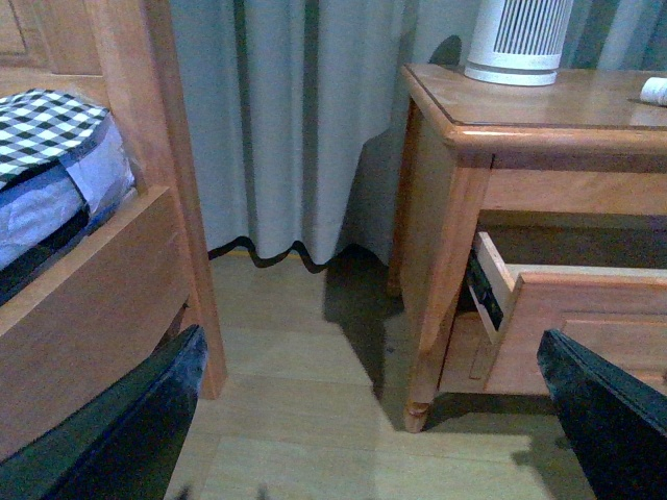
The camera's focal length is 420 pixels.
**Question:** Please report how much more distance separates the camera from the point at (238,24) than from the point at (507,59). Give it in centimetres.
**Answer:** 21.8 centimeters

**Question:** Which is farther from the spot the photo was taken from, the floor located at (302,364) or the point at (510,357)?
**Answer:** the floor located at (302,364)

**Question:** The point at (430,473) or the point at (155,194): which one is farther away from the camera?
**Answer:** the point at (430,473)

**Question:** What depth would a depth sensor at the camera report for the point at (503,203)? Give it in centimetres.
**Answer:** 43.0 centimeters

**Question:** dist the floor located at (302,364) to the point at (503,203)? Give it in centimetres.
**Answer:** 48.6 centimeters

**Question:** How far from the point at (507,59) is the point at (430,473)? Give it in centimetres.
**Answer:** 58.9 centimeters

